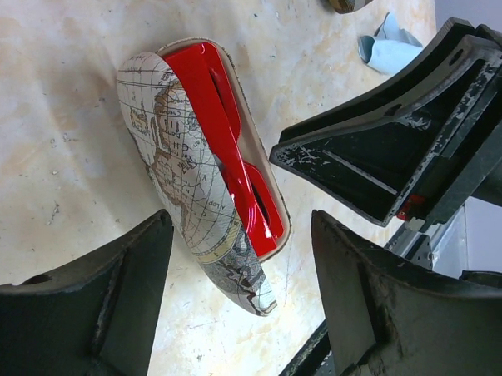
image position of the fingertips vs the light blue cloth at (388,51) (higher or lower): lower
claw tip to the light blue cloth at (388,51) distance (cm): 30.7
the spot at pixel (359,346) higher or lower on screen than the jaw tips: lower
